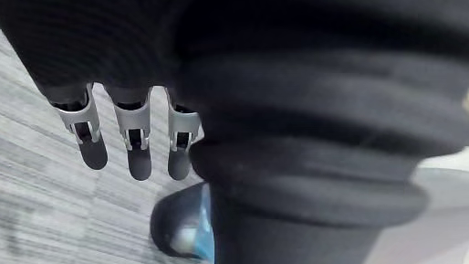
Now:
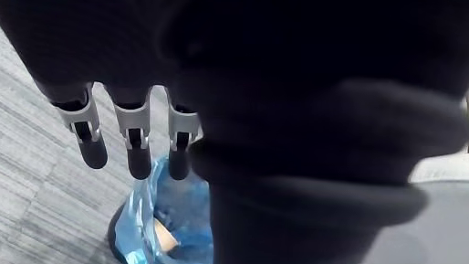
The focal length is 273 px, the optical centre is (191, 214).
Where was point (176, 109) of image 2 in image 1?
on the gripper
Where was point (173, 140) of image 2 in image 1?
on the gripper
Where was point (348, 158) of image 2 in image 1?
on the gripper
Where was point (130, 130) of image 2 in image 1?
on the gripper
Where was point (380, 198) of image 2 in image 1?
on the gripper
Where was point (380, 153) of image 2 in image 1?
on the gripper
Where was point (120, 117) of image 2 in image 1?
on the gripper
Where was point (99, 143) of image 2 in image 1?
on the gripper
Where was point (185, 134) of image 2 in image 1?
on the gripper
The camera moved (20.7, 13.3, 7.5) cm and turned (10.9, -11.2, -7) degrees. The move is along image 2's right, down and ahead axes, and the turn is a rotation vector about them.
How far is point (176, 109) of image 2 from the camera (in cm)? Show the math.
In image 1: it moves with the camera, so can't triangulate
Depth by eye ~ 13.9 cm
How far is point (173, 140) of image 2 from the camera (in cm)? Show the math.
In image 1: it moves with the camera, so can't triangulate
Depth by eye ~ 16.6 cm
